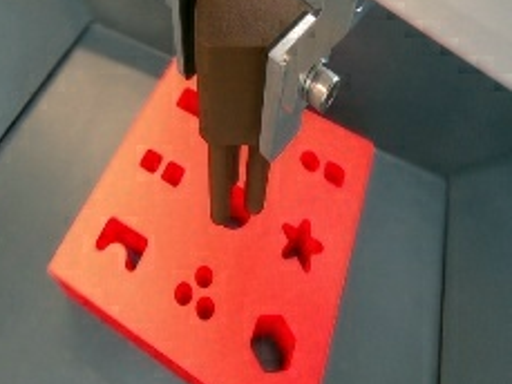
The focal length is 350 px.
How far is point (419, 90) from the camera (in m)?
0.369
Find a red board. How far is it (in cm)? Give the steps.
Location: (247, 315)
Edge pixels: (108, 165), (338, 303)
Size in the image = sqrt((338 - 108)**2 + (303 - 165)**2) = 268 px
Real size ~ 22.9 cm
Depth = focal length * real size / size in the image = 350 * 22.9 / 268 = 29.9 cm
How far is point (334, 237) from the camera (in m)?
0.314
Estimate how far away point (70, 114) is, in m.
0.427
